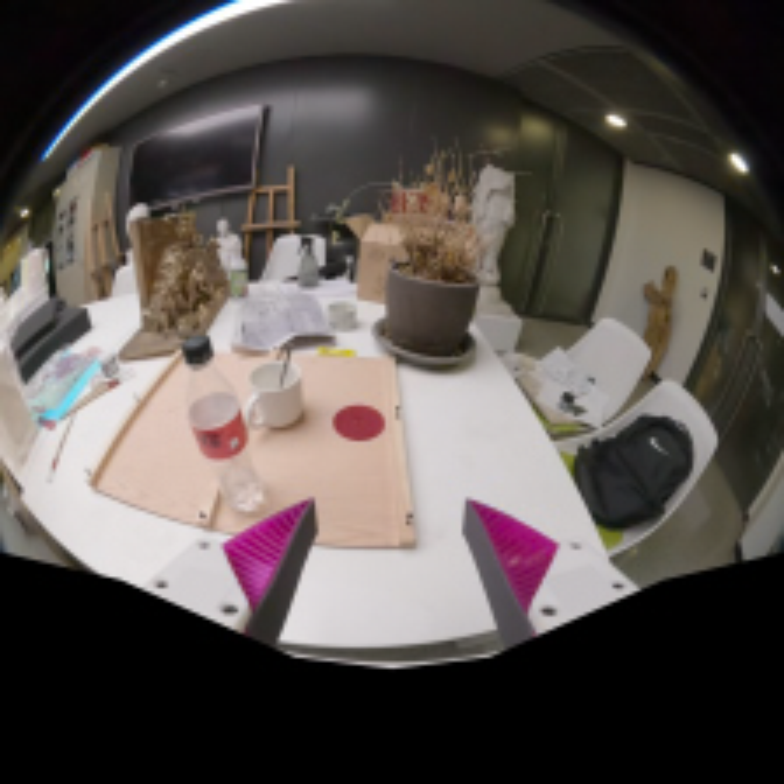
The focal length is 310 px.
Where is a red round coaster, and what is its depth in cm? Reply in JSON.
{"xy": [355, 421], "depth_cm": 53.1}
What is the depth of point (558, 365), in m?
1.32
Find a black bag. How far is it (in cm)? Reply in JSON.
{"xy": [624, 481], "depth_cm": 68.9}
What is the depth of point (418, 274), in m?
0.69
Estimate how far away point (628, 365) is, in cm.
103.8
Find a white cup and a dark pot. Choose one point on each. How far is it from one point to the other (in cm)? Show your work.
White cup: at (274, 404), depth ≈ 45.3 cm
Dark pot: at (421, 316), depth ≈ 65.2 cm
Difference across the image ≈ 30.6 cm
Depth difference = 65.2 - 45.3 = 19.9 cm
Total distance = sqrt(difference across the image^2 + depth difference^2) = sqrt(30.6^2 + 19.9^2) = 36.5 cm
